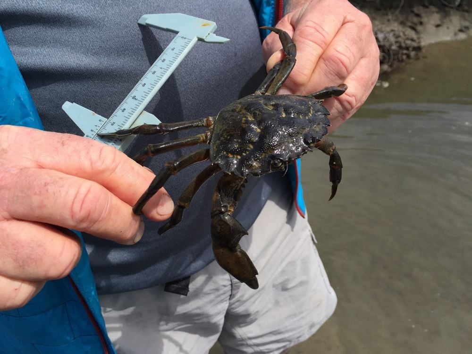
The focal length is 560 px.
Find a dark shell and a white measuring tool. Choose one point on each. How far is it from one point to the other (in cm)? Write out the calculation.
Dark shell: pixel (266, 132), depth ≈ 32.6 cm
White measuring tool: pixel (147, 81), depth ≈ 32.2 cm
Gap across the image ≈ 7.5 cm
Depth gap = 32.6 - 32.2 = 0.4 cm
Distance = sqrt(gap across the image^2 + depth gap^2) = sqrt(7.5^2 + 0.4^2) = 7.5 cm
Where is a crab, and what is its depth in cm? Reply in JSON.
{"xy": [243, 153], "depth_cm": 32.7}
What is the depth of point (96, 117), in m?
0.323
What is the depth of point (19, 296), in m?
0.264
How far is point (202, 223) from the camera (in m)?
0.376
